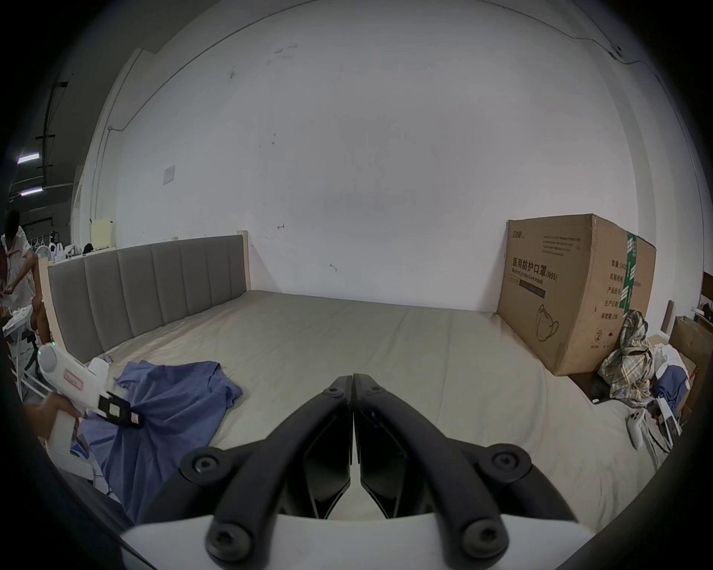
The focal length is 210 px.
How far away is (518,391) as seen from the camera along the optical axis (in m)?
0.399

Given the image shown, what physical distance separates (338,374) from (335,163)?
101.0cm

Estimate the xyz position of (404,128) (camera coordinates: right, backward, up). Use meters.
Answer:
(0.246, -0.878, 0.812)

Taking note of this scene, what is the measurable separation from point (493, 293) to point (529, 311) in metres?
0.328

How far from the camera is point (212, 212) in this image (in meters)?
1.254

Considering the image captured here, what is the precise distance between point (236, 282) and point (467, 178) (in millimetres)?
1398

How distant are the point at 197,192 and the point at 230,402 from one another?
5.442 feet

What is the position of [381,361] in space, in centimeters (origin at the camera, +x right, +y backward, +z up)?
(7.0, -57.7, -21.7)

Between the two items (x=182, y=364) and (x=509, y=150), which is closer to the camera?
(x=182, y=364)

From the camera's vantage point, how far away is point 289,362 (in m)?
0.552

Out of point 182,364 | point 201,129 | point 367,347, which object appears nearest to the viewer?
point 182,364

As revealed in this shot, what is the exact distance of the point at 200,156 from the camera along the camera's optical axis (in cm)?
117.9

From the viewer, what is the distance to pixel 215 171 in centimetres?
117.8

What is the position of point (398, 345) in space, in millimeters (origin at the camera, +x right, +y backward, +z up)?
(138, -667, -196)

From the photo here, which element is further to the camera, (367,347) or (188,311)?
(188,311)

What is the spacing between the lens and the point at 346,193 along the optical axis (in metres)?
1.033

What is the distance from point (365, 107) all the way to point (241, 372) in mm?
1319

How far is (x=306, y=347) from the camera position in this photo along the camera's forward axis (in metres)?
0.634

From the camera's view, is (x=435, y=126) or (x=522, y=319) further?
(x=435, y=126)

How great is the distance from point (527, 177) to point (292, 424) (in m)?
1.322

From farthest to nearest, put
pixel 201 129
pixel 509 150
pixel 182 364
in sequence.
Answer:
pixel 201 129
pixel 509 150
pixel 182 364

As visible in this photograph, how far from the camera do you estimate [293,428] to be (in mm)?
61

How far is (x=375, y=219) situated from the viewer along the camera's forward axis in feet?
3.389
